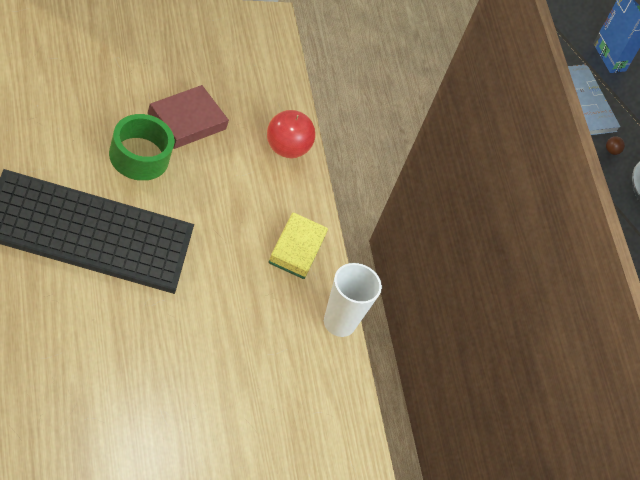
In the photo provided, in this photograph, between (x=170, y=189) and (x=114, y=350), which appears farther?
(x=170, y=189)

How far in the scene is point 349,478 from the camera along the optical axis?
236.6 centimetres

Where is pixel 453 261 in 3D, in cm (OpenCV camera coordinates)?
(25.0, 4.0, 310.9)

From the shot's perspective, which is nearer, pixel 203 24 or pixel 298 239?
pixel 298 239

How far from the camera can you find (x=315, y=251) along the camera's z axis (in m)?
2.56

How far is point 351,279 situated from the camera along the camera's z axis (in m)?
2.48

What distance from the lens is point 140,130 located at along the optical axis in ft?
8.61

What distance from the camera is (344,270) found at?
245.7cm

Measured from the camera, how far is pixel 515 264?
2837mm

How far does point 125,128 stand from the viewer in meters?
2.60

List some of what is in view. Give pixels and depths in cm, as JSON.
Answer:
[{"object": "keyboard", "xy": [92, 231], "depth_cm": 248.8}]

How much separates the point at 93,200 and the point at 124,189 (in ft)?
0.22

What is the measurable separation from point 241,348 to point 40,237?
0.34m

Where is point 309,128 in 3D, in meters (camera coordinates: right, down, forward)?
(-0.017, -0.178, 2.650)

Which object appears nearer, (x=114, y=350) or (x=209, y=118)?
(x=114, y=350)

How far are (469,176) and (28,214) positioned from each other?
0.90 meters

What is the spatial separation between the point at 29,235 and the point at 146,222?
0.18 metres

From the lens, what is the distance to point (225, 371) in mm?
2420
